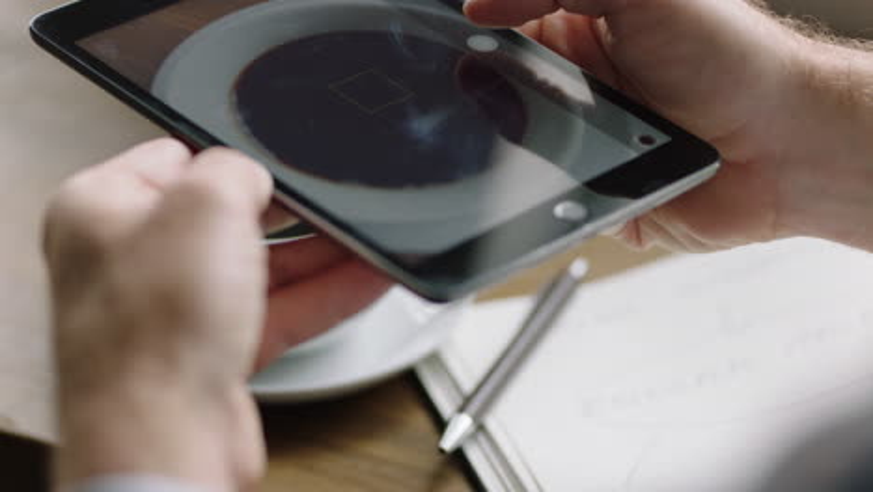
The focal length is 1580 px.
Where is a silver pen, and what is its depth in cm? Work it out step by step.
Pixel: (513, 355)
Opposite edges: (443, 451), (582, 259)
Apparent size = √((582 − 443)² + (451 − 259)²) = 237 px
Real size ≈ 11.7 cm
Depth = focal length × real size ÷ apparent size = 1580 × 11.7 ÷ 237 = 78.0 cm
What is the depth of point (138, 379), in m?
0.53
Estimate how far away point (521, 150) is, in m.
0.70
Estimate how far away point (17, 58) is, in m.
0.91
